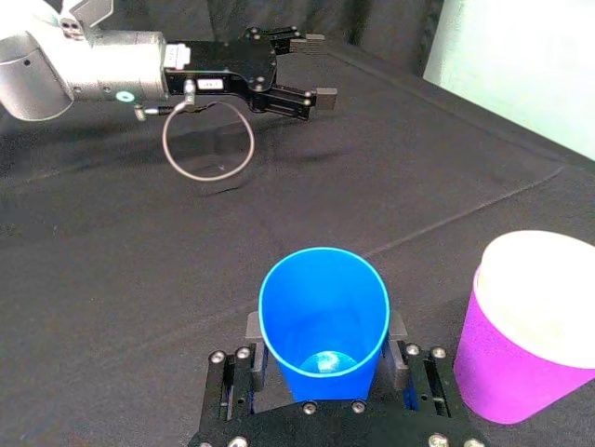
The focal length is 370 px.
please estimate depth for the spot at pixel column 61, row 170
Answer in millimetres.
Seen from the camera, the spot at pixel column 61, row 170 lies at a depth of 403 millimeters.
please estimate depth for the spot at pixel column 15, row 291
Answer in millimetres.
Seen from the camera, the spot at pixel column 15, row 291 lies at a depth of 277 millimeters.
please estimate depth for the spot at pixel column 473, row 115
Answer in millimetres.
Seen from the camera, the spot at pixel column 473, row 115 lies at a depth of 474 millimeters.
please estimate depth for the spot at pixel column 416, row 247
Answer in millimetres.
Seen from the camera, the spot at pixel column 416, row 247 lies at a depth of 301 millimeters.
